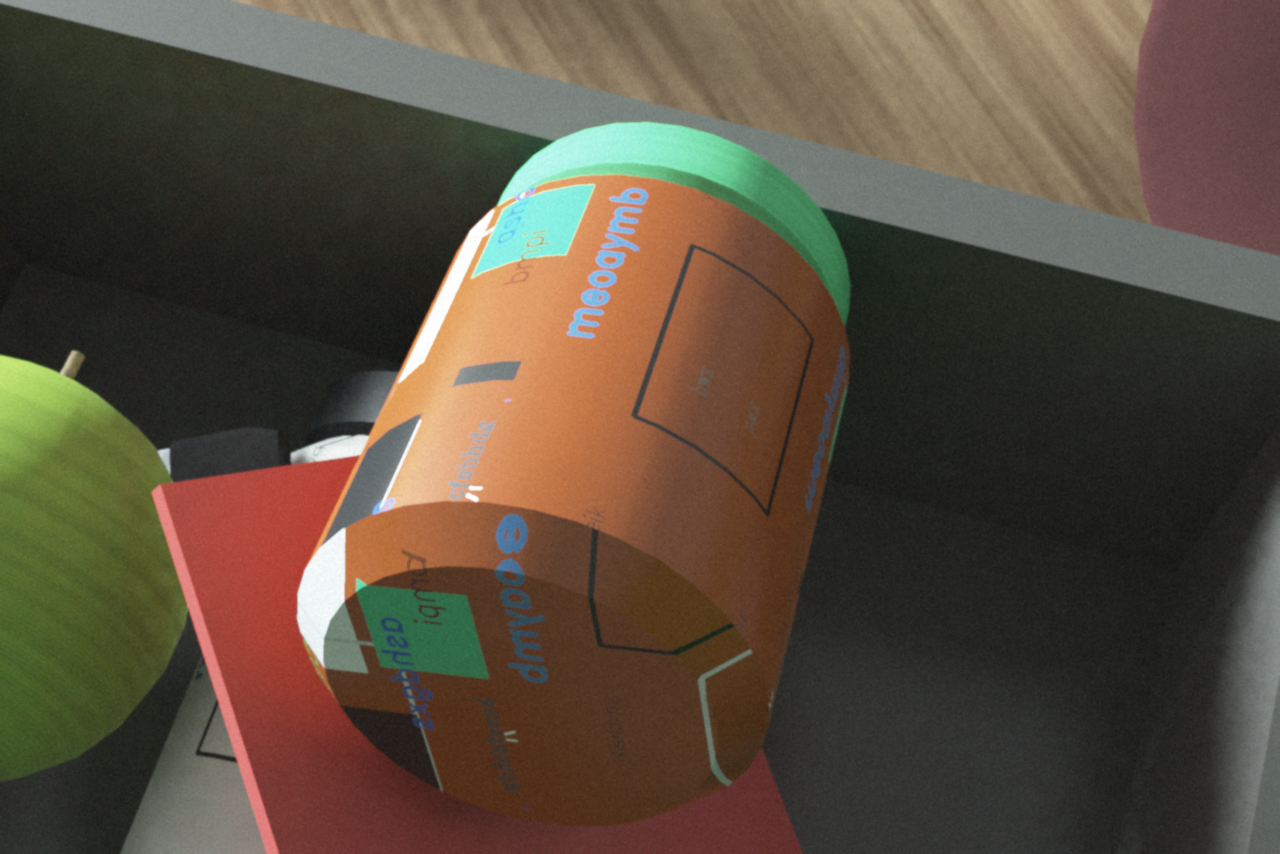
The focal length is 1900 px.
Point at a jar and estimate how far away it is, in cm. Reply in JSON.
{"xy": [594, 486], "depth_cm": 25.0}
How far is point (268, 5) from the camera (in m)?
0.486
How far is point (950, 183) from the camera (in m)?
0.322
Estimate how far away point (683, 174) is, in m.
0.301
